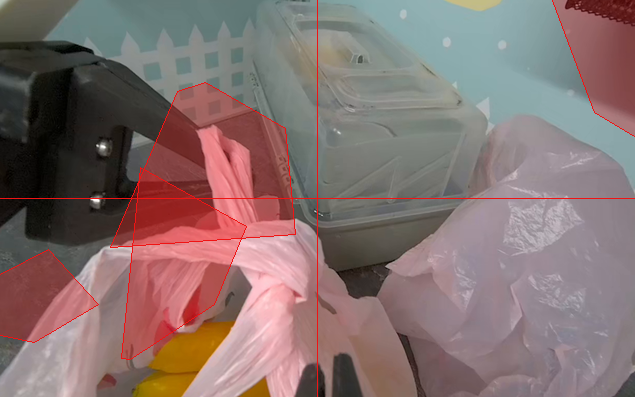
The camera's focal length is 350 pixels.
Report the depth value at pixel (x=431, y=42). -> It's roughly 24.4 inches from the lens.
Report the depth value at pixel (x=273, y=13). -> Approximately 22.3 inches.
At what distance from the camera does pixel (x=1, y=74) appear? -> The camera is 3.9 inches from pixel (x=1, y=74).
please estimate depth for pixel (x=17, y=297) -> 15.9 inches.
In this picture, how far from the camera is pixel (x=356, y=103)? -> It's 14.5 inches away.
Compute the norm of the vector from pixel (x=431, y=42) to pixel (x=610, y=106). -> approx 11.2 inches
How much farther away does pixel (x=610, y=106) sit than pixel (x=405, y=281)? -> Approximately 5.3 inches.
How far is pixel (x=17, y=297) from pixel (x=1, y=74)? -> I'd say 16.5 inches.
